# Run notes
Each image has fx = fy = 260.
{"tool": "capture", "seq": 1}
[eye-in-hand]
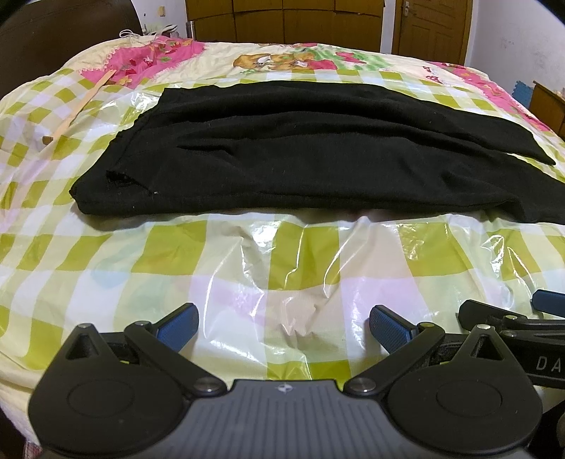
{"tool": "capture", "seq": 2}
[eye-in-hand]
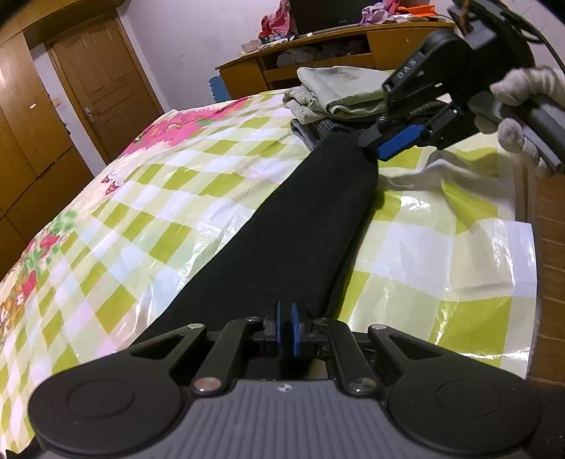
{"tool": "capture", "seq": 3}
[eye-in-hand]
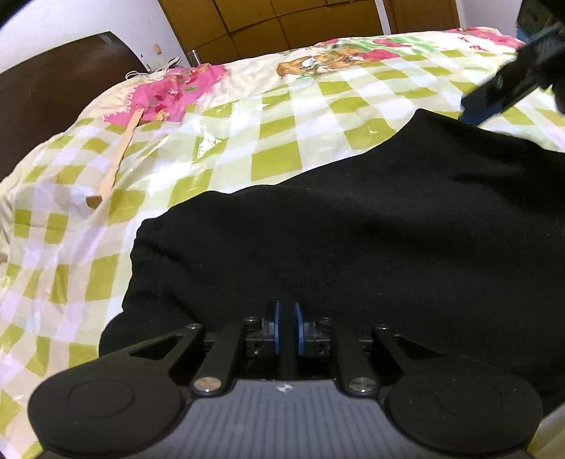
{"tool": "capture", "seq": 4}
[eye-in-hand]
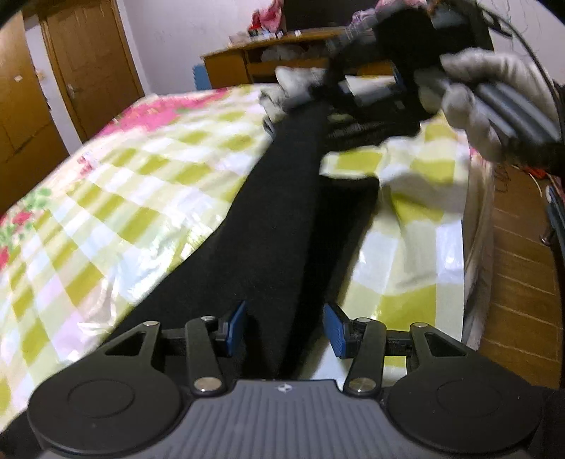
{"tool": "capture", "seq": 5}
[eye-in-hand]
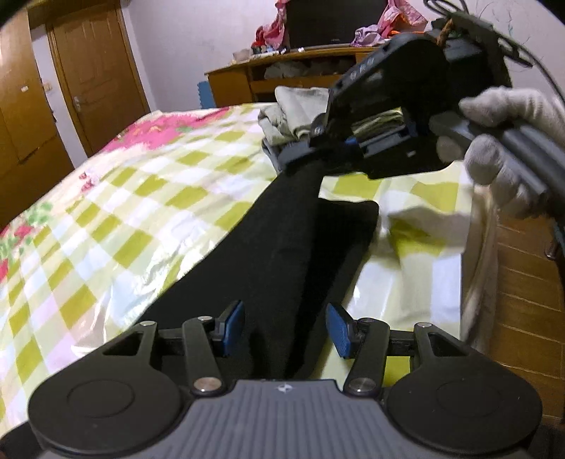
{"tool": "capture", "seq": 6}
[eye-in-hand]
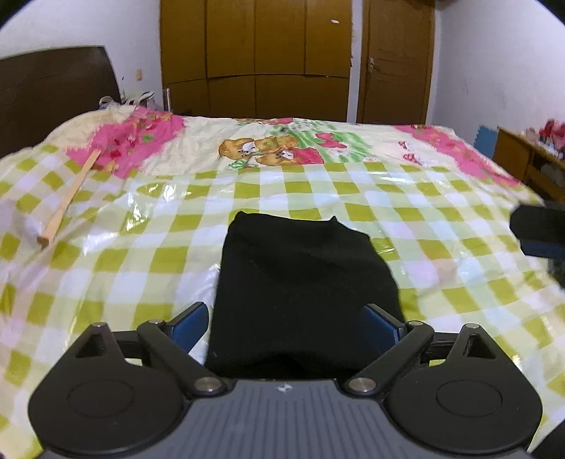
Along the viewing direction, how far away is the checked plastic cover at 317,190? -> Roughly 21.1 inches
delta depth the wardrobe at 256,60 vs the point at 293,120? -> Roughly 26.2 inches
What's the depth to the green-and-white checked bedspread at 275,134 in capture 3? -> Roughly 13.5 inches
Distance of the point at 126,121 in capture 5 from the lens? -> Roughly 92.3 inches
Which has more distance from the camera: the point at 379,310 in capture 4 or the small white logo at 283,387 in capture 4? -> The point at 379,310 in capture 4
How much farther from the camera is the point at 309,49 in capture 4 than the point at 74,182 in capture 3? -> 26.4 inches
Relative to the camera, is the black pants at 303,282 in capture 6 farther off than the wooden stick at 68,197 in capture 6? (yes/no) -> No
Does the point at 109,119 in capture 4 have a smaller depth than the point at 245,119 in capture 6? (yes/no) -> No
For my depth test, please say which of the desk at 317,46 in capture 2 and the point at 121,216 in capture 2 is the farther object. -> The desk at 317,46 in capture 2
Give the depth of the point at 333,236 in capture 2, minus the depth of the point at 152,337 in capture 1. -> 5.0 inches
